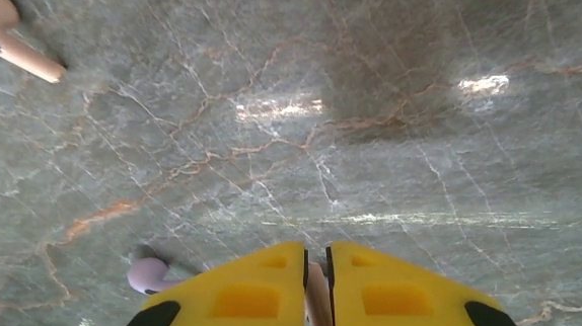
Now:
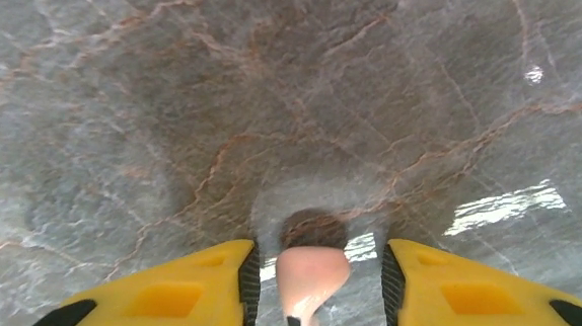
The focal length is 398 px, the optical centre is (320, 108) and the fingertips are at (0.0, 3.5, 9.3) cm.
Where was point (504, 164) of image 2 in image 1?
[495, 107]
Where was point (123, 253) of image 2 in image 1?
[187, 116]
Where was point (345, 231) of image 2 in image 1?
[357, 136]
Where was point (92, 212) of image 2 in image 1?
[173, 78]
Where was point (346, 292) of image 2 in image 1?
[348, 190]
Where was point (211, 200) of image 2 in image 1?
[260, 87]
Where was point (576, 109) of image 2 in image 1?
[563, 73]
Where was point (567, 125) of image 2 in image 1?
[553, 84]
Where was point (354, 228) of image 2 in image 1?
[365, 136]
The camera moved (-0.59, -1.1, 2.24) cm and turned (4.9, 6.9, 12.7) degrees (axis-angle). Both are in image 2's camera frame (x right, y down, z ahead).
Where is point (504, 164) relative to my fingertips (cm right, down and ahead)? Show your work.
Match in image 1: (495, 107)
Lens distortion: small
Corrected for the turn = (495, 107) rotated by (-4.9, -6.9, -12.7) degrees = (440, 108)
Shift in x = 440 - 504 = -64 px
Pixels from centre = 440 - 320 = 120 px
Depth = (focal length × move right - pixels from centre × move ahead) / shift = (398 × (-0.59) - 120 × 2.24) / (-64) = (-234.82 - 268.8) / (-64) = -503.62 / (-64) = 7.9 cm
Right of the camera = (x - centre x) × depth / focal length = (504 - 320) × 7.9 / 398 = 3.7 cm
Down from the camera = (y - centre y) × depth / focal length = (164 - 108) × 7.9 / 398 = 1.1 cm
From the fingertips = (right, down, depth) - fingertips = (3.7, 1.1, 7.9) - (0.0, 3.5, 9.3) = (3.7, -2.4, -1.4) cm
If I closed now, would that point be between the fingertips? no
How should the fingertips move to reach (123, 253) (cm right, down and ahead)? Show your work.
Match in image 1: (187, 116)
Lens distortion: small
Corrected for the turn = (187, 116) rotated by (-4.9, -6.9, -12.7) degrees = (139, 188)
Shift in y = 188 - 253 = -65 px
Pixels from centre = 188 - 108 = 80 px
Depth = (focal length × move down - pixels from centre × move ahead) / shift = (398 × (-1.1) - 80 × 2.24) / (-65) = (-437.8 - 179.2) / (-65) = -617 / (-65) = 9.5 cm
Right of the camera = (x - centre x) × depth / focal length = (123 - 320) × 9.5 / 398 = -4.7 cm
Down from the camera = (y - centre y) × depth / focal length = (253 - 108) × 9.5 / 398 = 3.5 cm
From the fingertips = (right, down, depth) - fingertips = (-4.7, 3.5, 9.5) - (0.0, 3.5, 9.3) = (-4.7, 0.0, 0.2) cm
If I closed now, would that point be between the fingertips? maybe
